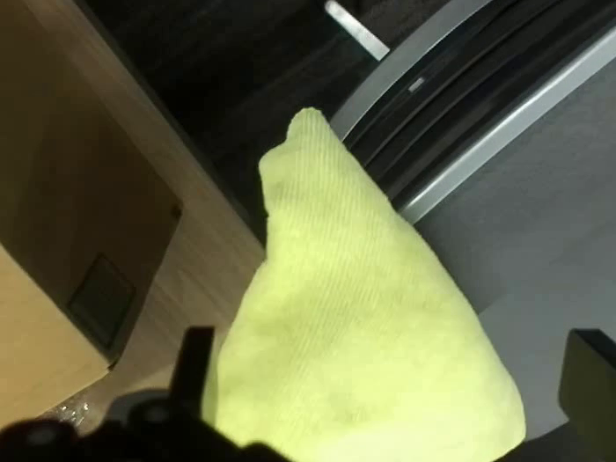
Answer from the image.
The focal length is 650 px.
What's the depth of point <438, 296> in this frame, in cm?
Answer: approx. 23 cm
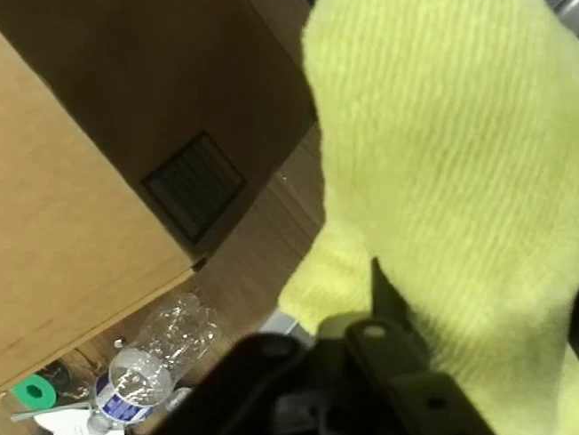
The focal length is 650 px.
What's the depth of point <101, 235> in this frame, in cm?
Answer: approx. 31 cm
